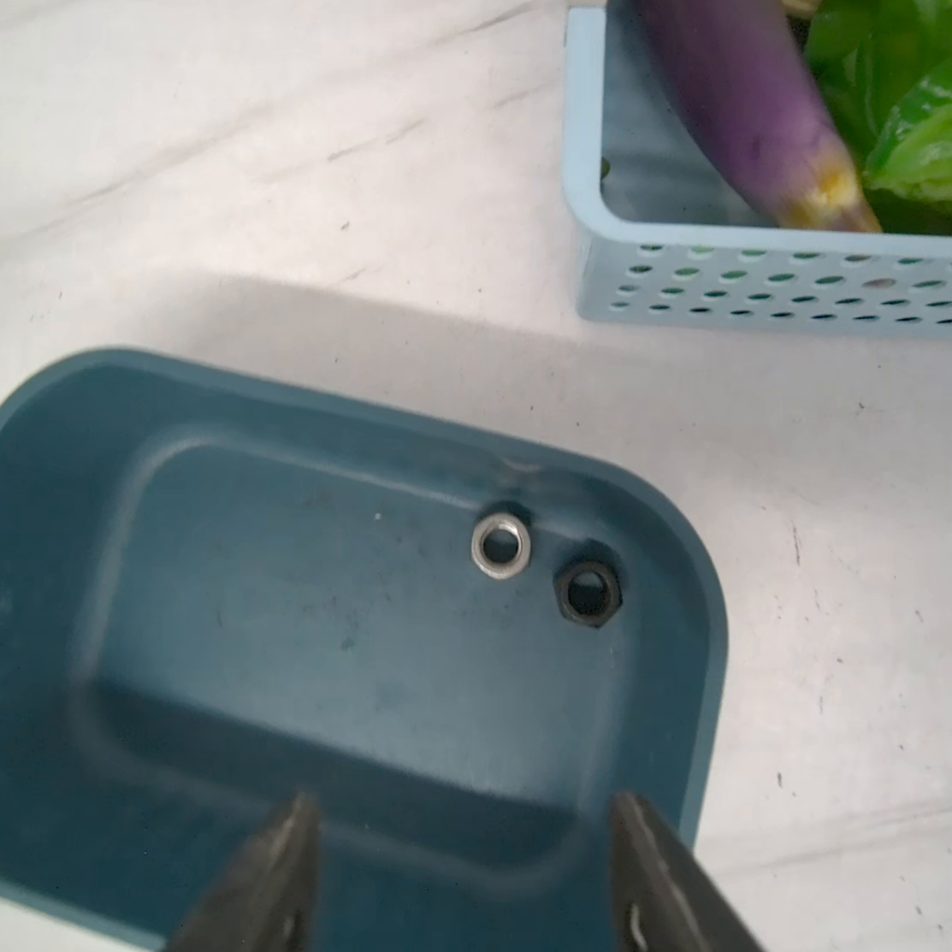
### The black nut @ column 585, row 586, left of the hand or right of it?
Right

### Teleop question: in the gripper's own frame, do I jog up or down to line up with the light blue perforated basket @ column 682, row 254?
Up

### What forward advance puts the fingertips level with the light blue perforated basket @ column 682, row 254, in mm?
124 millimetres

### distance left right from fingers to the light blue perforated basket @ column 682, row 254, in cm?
Right by 6.4 centimetres

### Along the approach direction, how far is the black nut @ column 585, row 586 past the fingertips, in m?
0.127 metres

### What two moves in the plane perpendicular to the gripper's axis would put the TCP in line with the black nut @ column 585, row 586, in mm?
Right by 46 millimetres, down by 42 millimetres

